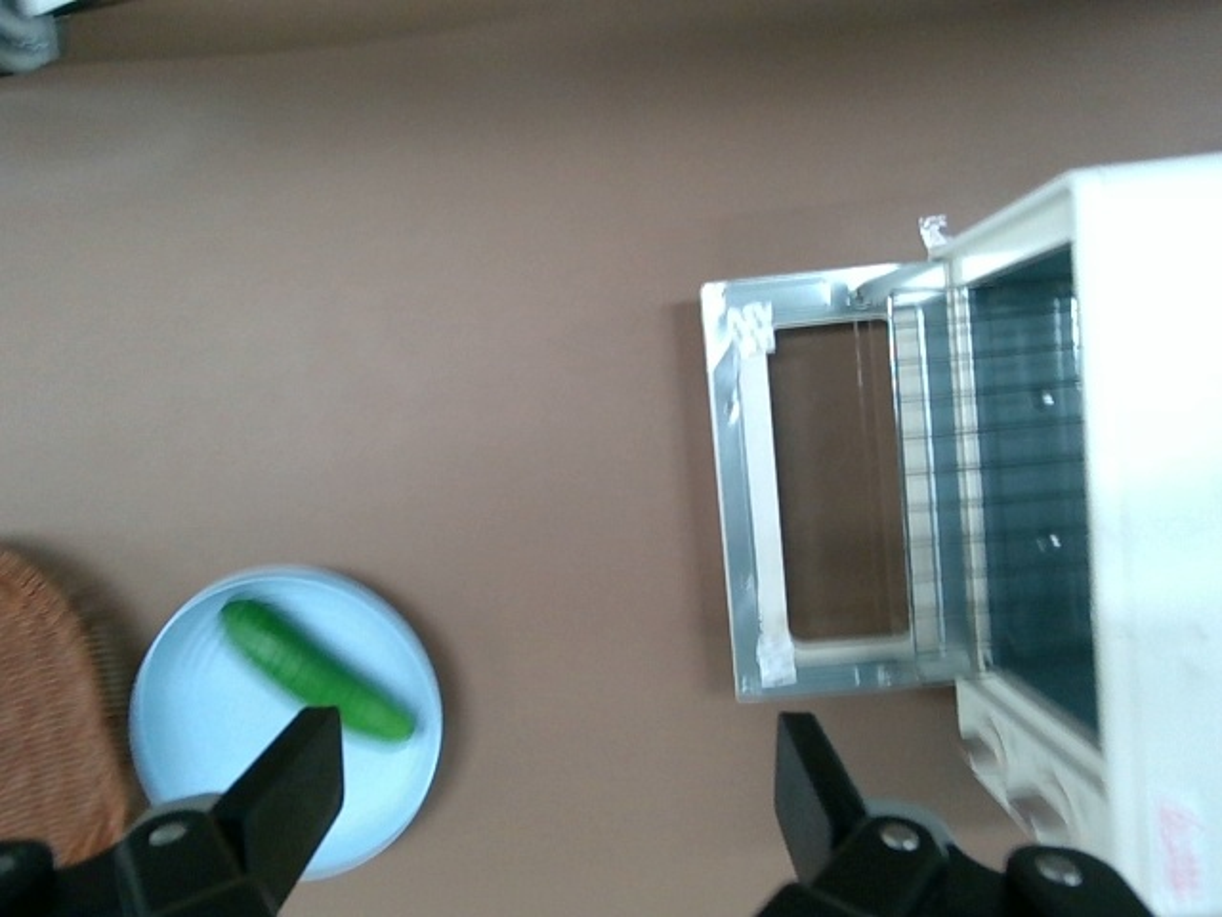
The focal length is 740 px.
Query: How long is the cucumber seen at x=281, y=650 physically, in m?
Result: 0.157 meters
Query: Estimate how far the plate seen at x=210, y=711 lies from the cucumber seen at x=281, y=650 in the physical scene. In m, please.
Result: 0.098 meters
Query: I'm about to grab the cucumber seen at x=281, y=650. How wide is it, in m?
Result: 0.037 meters
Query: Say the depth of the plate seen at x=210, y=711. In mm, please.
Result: 549 millimeters
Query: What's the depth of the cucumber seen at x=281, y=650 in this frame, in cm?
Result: 51.3 centimeters
